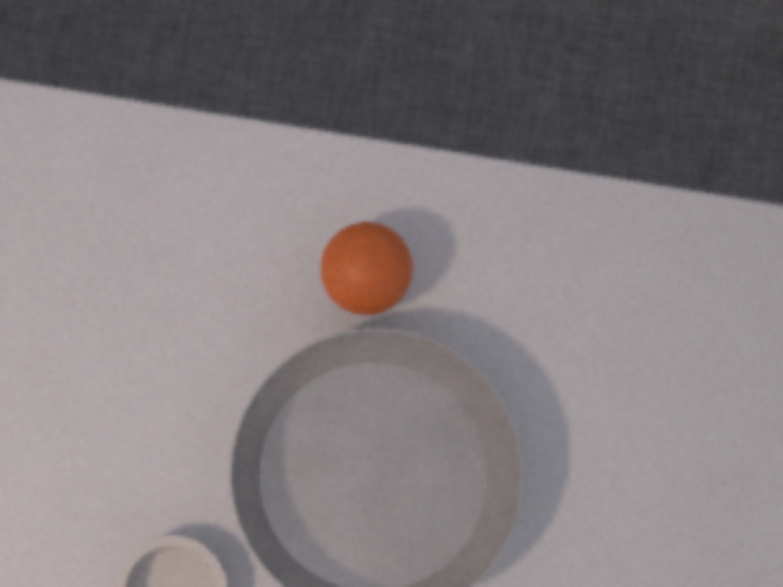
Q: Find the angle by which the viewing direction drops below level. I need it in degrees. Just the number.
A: 78
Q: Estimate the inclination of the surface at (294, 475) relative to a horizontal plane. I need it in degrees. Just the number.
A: 0
